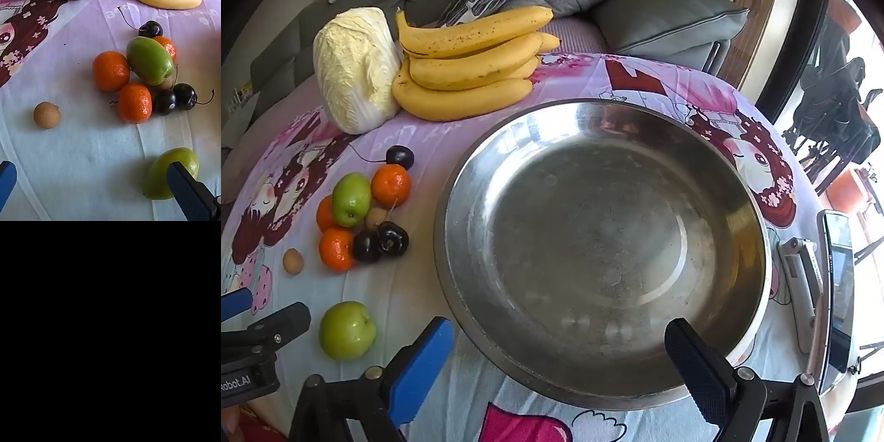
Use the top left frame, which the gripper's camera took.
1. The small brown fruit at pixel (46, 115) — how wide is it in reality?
0.026 meters
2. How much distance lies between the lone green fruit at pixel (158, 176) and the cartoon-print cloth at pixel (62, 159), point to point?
0.085 meters
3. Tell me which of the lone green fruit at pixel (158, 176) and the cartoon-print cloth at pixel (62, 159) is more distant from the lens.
the cartoon-print cloth
